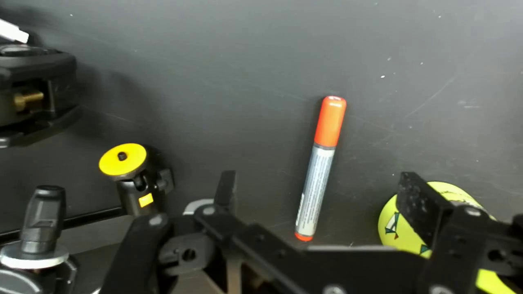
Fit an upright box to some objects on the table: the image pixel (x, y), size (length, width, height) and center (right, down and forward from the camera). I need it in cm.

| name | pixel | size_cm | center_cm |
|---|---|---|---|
| yellow-green round object | [124, 161] | [3.1, 1.6, 5.0] | [-10.3, 0.5, 23.7] |

